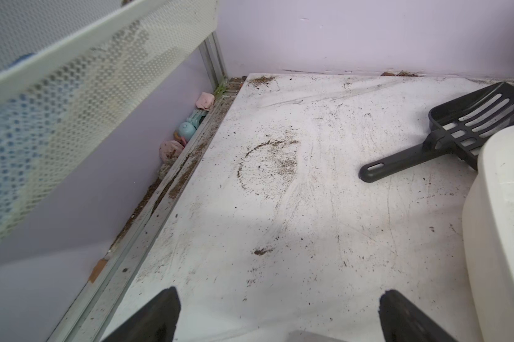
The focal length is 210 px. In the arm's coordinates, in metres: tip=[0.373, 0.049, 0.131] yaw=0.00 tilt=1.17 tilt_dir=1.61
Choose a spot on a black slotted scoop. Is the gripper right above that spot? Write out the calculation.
Black slotted scoop: at (465, 120)
Where the gripper would land: (295, 334)
Offset right in the image ~ 0.255 m
Offset up in the image ~ 0.231 m
Image right, in the arm's axes = (cos(yaw), sin(yaw)) = (cos(0.00), sin(0.00)) = (1.000, 0.000)
Image up, in the arm's axes = (-sin(yaw), cos(yaw)) = (0.000, 1.000)
Move = offset right * image right + offset up * image up = 0.255 * (1.000, 0.000) + 0.231 * (0.000, 1.000) = (0.255, 0.231) m
New position = tip + move = (0.373, 0.049) + (0.255, 0.231) = (0.628, 0.280) m
Length of the move = sqrt(0.255**2 + 0.231**2) = 0.344 m
Lined up (within 0.02 m)? 0.344 >= 0.02, so no
